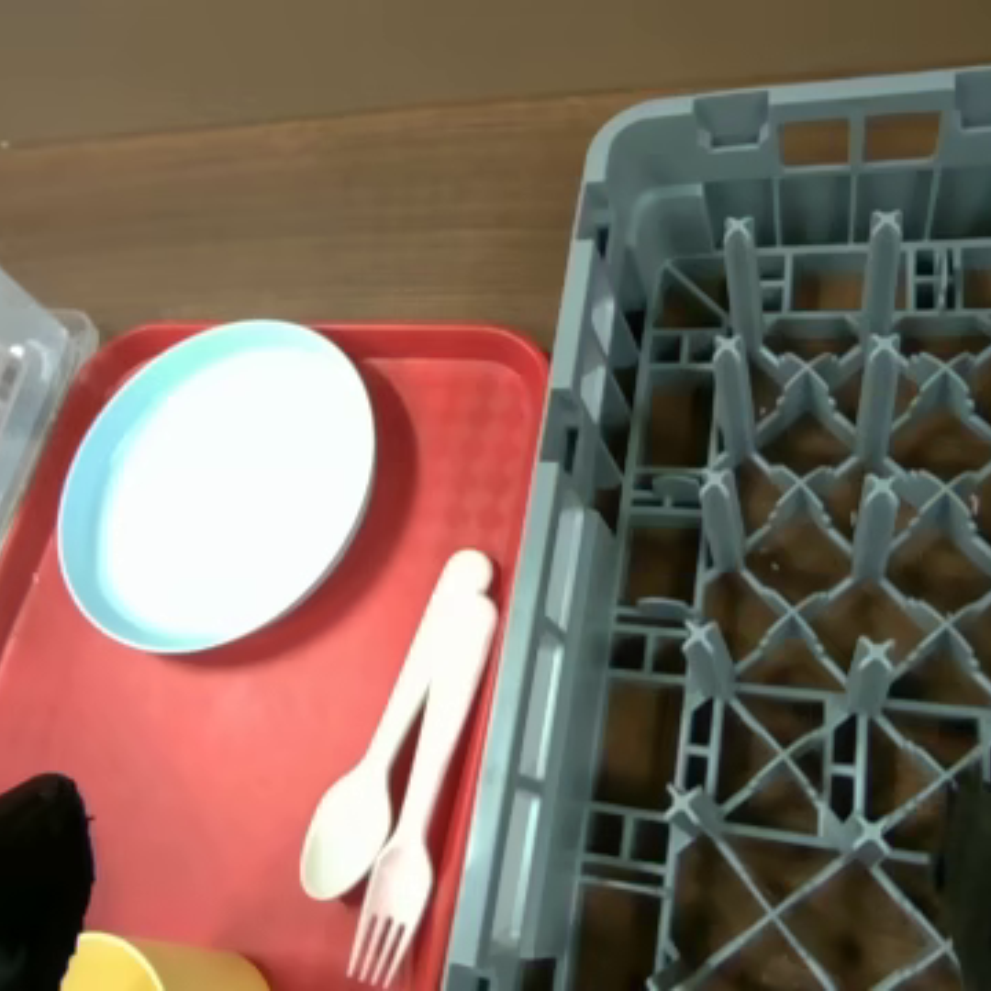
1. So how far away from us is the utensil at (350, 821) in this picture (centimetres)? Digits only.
36.6
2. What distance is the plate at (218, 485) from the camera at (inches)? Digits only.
18.4
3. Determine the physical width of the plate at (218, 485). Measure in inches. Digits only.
7.2
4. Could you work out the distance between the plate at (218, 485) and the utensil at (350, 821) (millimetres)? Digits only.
193
